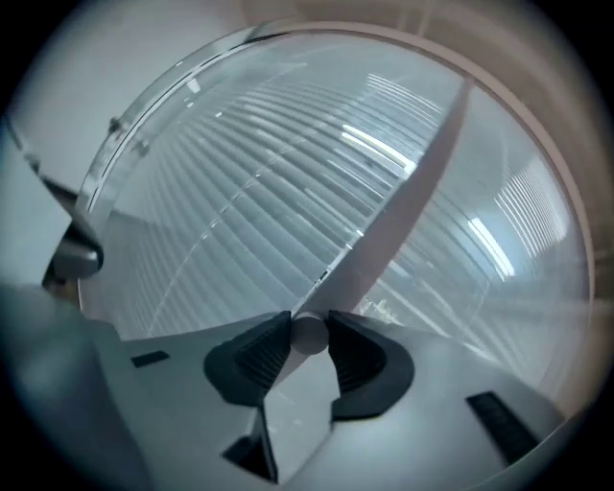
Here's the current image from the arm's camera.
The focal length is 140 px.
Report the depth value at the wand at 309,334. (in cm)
About 10.5cm
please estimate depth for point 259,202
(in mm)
About 158mm
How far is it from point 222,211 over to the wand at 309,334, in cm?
About 16.7cm
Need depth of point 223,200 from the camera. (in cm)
About 16.7cm
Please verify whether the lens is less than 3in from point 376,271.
No
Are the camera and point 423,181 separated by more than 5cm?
Yes
